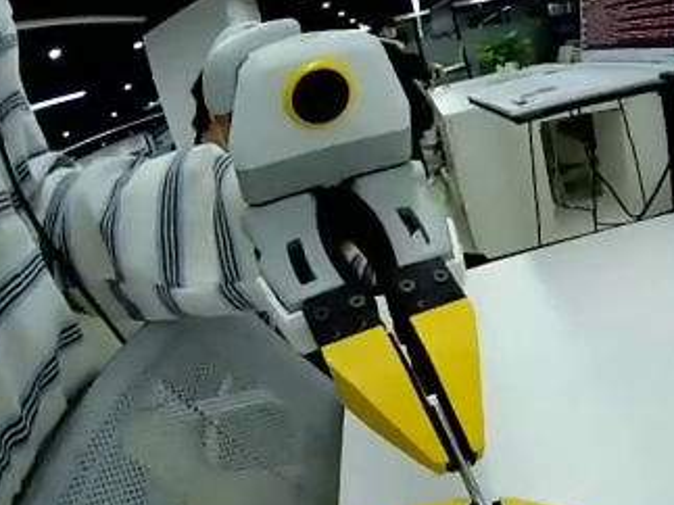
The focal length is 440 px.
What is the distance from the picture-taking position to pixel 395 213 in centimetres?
17.3

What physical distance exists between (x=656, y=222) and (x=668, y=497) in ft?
1.231

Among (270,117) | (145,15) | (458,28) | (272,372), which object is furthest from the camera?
(458,28)

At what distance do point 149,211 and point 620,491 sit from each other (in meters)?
0.346

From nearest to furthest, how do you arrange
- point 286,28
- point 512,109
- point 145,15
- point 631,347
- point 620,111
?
1. point 286,28
2. point 631,347
3. point 512,109
4. point 620,111
5. point 145,15

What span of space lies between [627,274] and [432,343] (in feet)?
1.122

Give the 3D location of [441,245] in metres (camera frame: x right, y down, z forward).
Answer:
(0.037, -0.003, 0.156)

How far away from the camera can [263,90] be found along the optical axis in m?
0.160

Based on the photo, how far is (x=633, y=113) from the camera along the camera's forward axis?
61.52 inches

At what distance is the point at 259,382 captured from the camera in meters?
0.335

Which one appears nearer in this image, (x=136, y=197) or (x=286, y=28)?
(x=286, y=28)

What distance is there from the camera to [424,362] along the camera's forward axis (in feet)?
0.410

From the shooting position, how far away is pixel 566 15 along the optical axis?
4.156 m

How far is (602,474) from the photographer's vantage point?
19.8 centimetres

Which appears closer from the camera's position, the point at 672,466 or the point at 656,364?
the point at 672,466

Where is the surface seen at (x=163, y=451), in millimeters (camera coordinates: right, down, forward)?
(-119, 119, 249)

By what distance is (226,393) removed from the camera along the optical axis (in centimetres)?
31.0

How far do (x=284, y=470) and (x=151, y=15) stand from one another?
5000 millimetres

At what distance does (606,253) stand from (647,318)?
5.00 inches

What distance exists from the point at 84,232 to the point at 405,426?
0.993ft

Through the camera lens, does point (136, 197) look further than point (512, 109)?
No

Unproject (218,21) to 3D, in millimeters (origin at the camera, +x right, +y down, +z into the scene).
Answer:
(-1346, -2313, 3964)

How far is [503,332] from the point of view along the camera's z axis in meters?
0.361
